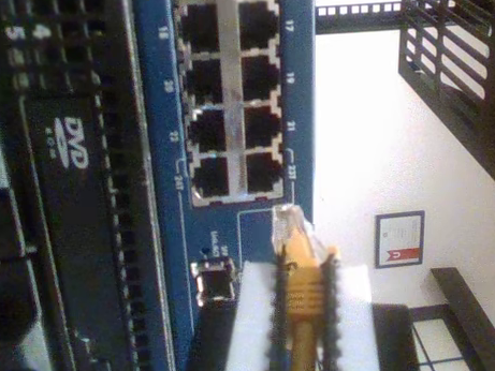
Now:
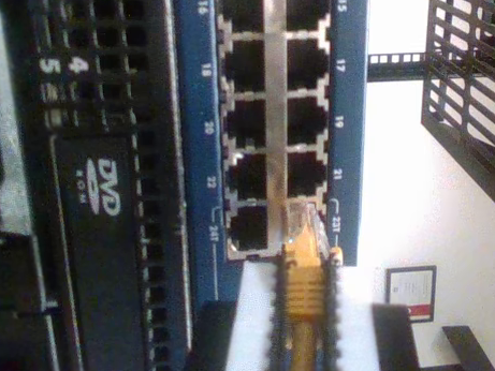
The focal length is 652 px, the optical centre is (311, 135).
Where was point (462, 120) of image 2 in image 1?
[435, 69]
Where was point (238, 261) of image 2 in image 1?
[203, 207]
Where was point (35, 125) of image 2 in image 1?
[5, 88]
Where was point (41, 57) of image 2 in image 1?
[6, 25]
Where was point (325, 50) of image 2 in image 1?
[275, 12]
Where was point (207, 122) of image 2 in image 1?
[167, 81]
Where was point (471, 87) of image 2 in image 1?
[444, 36]
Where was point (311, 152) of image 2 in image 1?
[266, 107]
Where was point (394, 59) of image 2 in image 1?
[375, 9]
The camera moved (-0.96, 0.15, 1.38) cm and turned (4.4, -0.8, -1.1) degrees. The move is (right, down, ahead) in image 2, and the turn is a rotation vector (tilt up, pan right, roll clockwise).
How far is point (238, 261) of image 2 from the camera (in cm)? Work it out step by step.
Match in image 1: (203, 207)
Lens distortion: small
With the camera's turn undone = (203, 207) rotated by (-4.4, 0.8, 1.1) degrees = (209, 256)
Disparity in x = 209 − 238 = -29 px
Pixels from centre = 209 − 311 = -102 px
Depth = (focal length × move right − pixels from centre × move ahead) / disparity = (652 × (-0.96) − (-102) × 1.38) / (-29) = (-625.92 − (-140.76)) / (-29) = -485.16 / (-29) = 16.7 cm
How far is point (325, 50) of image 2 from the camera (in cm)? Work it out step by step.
Match in image 1: (275, 12)
Lens distortion: small
With the camera's turn undone = (275, 12) rotated by (-4.4, 0.8, 1.1) degrees = (286, 63)
Disparity in x = 286 − 325 = -39 px
Pixels from centre = 286 − 311 = -25 px
Depth = (focal length × move right − pixels from centre × move ahead) / disparity = (652 × (-0.96) − (-25) × 1.38) / (-39) = (-625.92 − (-34.5)) / (-39) = -591.42 / (-39) = 15.2 cm
